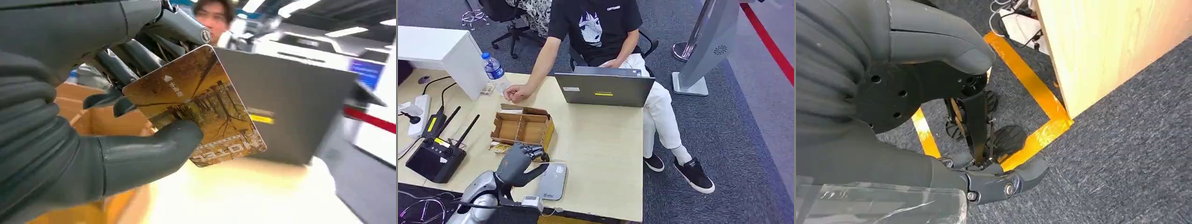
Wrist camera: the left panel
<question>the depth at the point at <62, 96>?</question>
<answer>Estimated at 31.8 centimeters.</answer>
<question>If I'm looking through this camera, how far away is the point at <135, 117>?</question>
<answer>Roughly 31.1 centimeters from the viewpoint.</answer>
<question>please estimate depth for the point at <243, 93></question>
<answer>That's 39.3 centimeters.</answer>
